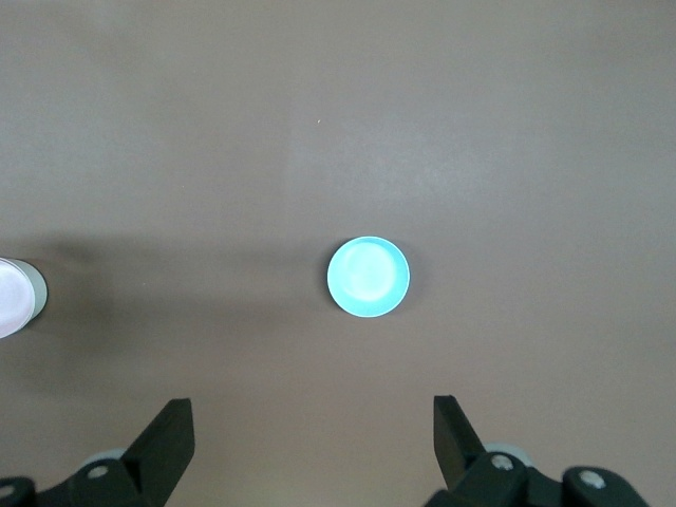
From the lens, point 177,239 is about 63.6 cm away.
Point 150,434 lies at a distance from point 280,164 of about 53.5 cm.
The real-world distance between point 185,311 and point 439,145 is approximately 47.4 cm.
